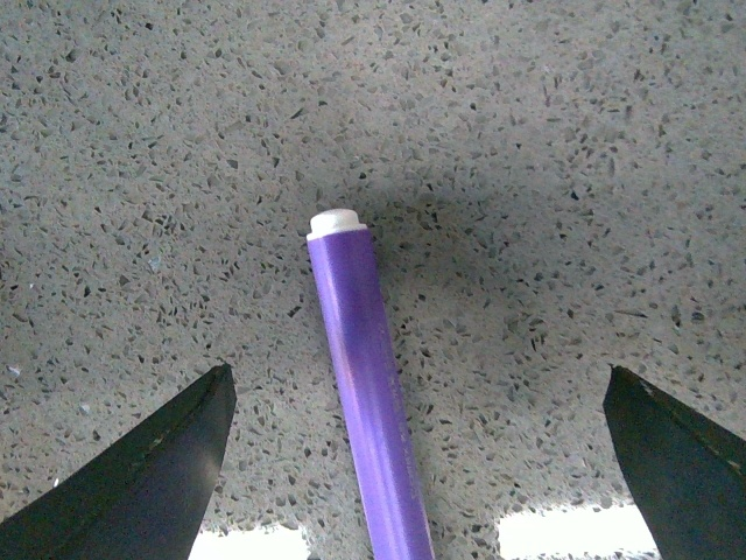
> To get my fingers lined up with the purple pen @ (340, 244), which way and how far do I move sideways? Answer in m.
Left 0.017 m.
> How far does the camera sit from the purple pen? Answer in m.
0.113 m.
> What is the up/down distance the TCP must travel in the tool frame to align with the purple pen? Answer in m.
Up 0.022 m.
